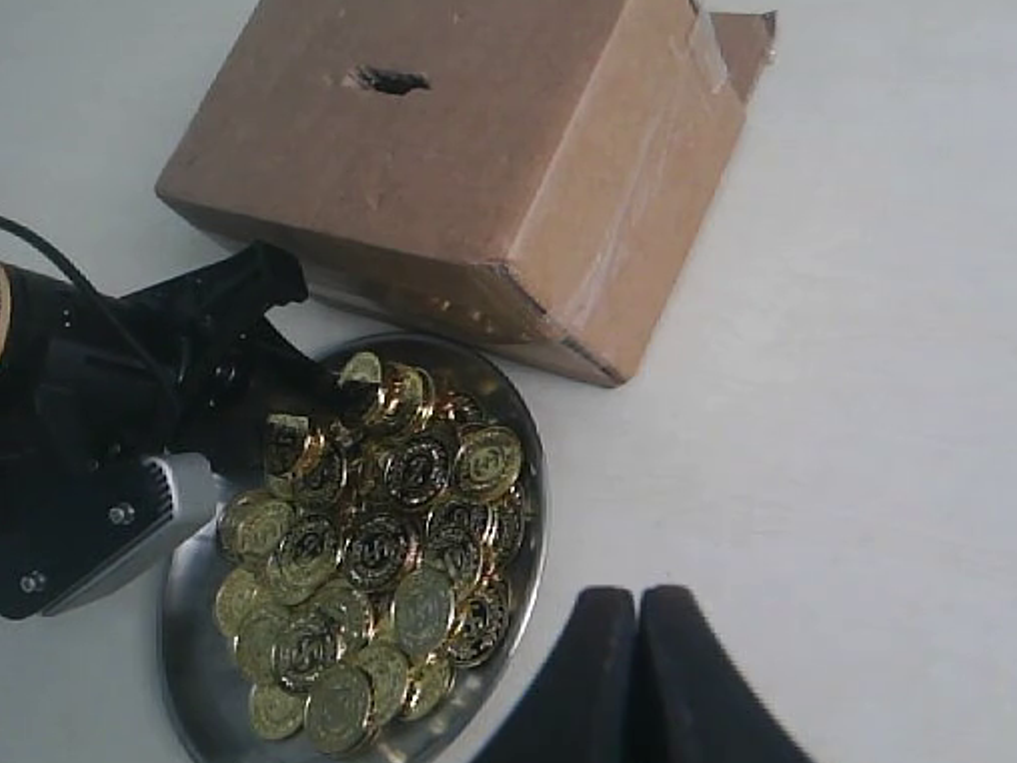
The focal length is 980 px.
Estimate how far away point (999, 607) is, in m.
0.32
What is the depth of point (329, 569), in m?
0.43
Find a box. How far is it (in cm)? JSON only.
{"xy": [485, 133], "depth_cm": 35.2}
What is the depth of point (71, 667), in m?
0.49
